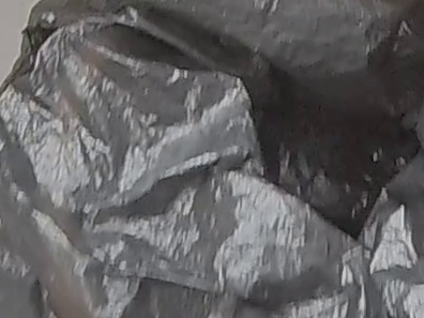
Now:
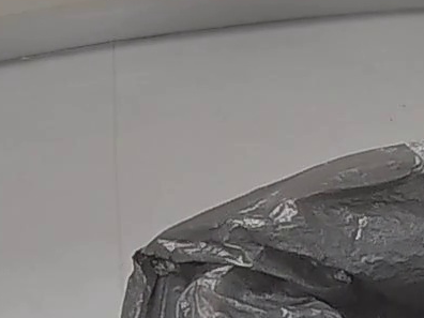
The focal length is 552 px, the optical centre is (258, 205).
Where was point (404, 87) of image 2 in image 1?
out of view
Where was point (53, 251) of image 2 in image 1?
out of view
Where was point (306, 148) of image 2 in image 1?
out of view
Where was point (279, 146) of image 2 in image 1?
out of view
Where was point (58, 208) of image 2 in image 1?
out of view
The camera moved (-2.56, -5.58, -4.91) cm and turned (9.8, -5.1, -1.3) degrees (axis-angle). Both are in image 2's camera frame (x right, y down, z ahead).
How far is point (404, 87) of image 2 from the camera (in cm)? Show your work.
Match in image 1: out of view, so can't triangulate
Depth by eye ≈ 67.8 cm
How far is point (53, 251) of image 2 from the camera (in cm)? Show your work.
Match in image 1: out of view, so can't triangulate
Depth by eye ≈ 54.1 cm
